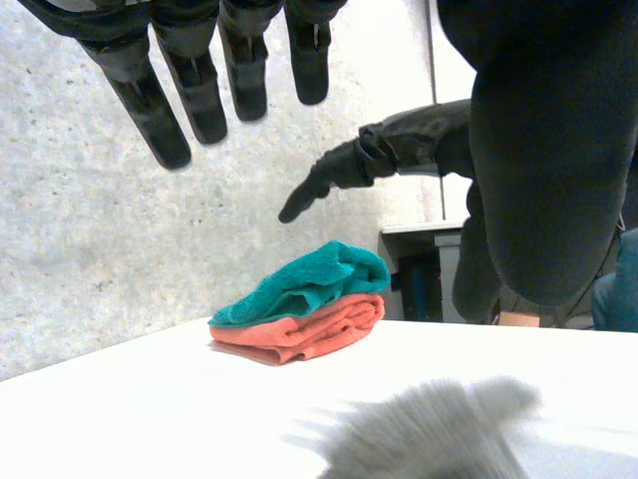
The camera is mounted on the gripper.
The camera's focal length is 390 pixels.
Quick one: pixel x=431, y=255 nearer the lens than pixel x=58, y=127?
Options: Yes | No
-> No
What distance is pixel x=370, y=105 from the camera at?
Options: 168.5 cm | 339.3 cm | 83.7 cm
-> 168.5 cm
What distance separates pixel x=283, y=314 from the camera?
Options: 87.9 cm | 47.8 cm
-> 47.8 cm
